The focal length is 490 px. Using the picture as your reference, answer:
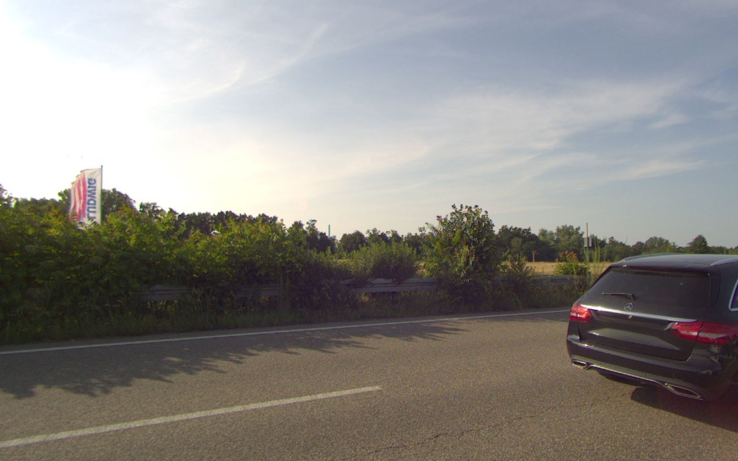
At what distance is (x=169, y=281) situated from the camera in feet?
29.6

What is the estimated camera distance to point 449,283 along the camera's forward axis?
11608 millimetres

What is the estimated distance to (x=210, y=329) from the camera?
820 centimetres

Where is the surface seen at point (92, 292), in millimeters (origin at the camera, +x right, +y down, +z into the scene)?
(-4635, 998, 8286)

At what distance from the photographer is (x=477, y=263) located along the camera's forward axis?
39.2 feet

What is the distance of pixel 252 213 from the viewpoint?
34.1ft

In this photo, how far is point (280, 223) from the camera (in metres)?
10.7

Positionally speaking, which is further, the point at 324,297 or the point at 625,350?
the point at 324,297

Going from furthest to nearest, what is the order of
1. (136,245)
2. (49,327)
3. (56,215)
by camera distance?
(136,245) > (56,215) > (49,327)

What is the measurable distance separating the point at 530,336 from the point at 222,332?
539cm

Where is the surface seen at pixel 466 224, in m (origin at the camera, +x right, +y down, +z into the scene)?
(2.45, -0.15, 12.32)

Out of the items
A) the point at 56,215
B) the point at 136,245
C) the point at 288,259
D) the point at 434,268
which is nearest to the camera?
the point at 56,215

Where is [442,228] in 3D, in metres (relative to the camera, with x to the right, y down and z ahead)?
(1.90, -0.04, 12.59)

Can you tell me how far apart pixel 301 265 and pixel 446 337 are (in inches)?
154

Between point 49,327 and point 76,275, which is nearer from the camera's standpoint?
point 49,327

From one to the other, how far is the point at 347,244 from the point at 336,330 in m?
3.24

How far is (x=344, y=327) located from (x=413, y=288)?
13.4ft

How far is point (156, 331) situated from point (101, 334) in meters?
0.79

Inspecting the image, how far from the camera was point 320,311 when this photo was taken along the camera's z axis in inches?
381

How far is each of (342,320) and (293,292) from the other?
55.9 inches

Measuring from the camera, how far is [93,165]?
33236 mm

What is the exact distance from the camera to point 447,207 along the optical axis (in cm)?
1321

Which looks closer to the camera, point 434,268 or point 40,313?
point 40,313
